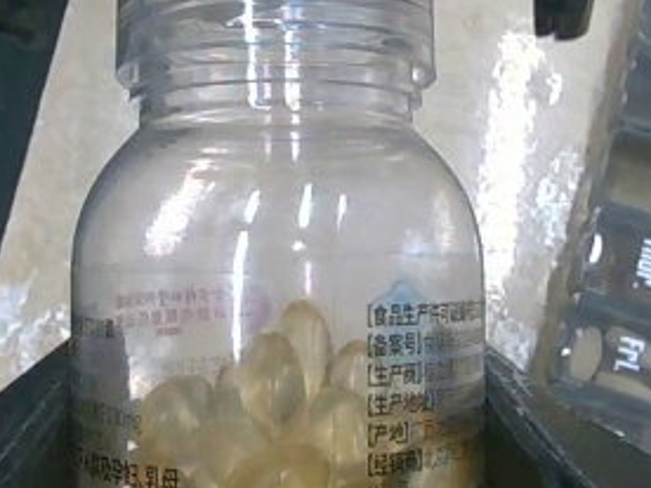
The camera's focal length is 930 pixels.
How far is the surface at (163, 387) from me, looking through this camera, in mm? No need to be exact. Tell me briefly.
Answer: It's 98mm away.
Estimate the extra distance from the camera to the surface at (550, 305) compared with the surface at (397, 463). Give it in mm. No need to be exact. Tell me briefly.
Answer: 202mm, approximately.
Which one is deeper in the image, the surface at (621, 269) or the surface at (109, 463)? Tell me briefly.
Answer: It would be the surface at (621, 269).
